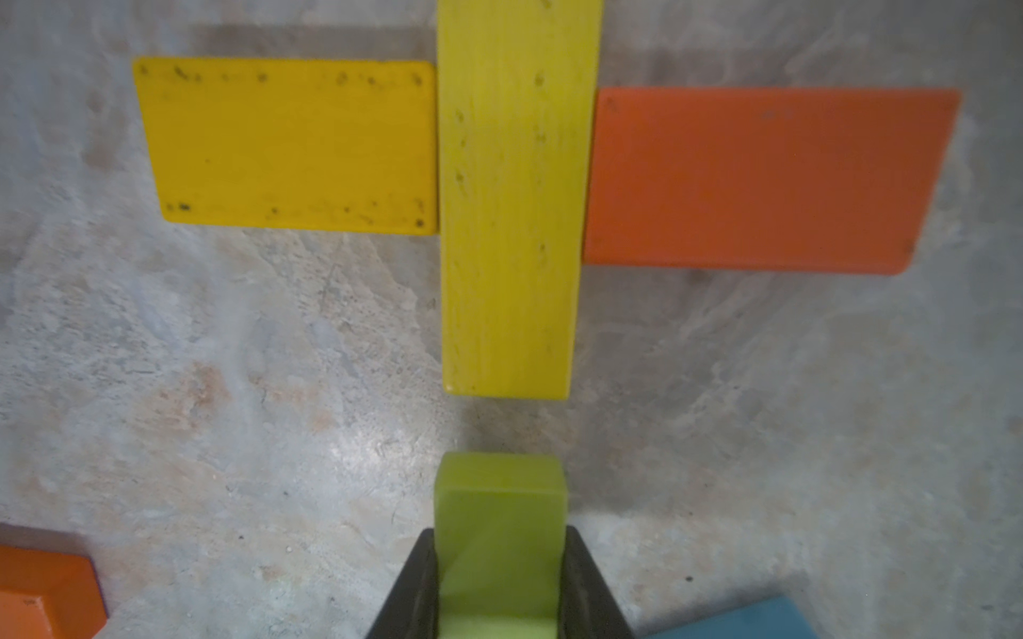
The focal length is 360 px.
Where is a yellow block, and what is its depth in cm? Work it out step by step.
Pixel: (287, 147)
Opposite edges: (148, 144), (436, 148)
Span in pixels = √((436 − 148)² + (148 − 144)²) = 288 px
Real span ≈ 6.0 cm
Distance = focal length × real span ÷ span in pixels = 360 × 6.0 ÷ 288 = 7.5 cm
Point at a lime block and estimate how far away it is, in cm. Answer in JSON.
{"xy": [499, 514], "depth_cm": 7.6}
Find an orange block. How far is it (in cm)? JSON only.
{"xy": [759, 179], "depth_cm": 6.7}
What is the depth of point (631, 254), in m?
0.07
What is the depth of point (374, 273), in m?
0.09
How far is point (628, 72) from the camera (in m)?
0.08
